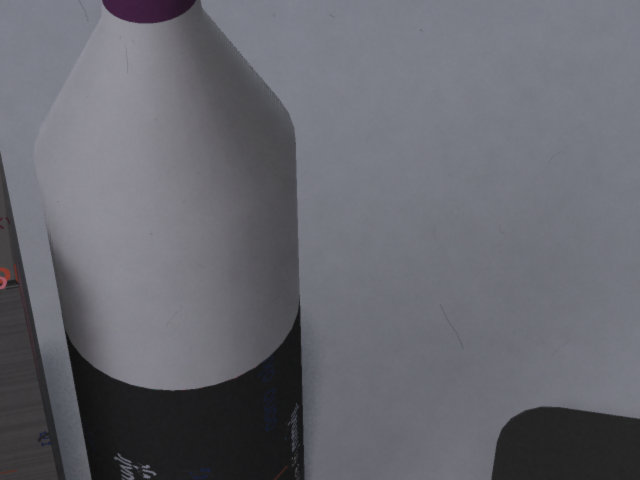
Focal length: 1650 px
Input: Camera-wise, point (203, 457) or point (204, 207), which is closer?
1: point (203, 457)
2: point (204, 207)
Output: 2: point (204, 207)
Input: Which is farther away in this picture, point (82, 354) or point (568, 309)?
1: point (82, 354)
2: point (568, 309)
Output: 2: point (568, 309)
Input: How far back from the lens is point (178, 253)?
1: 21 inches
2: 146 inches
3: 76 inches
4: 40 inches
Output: 1: 21 inches
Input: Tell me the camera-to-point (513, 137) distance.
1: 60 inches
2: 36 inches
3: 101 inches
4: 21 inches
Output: 2: 36 inches
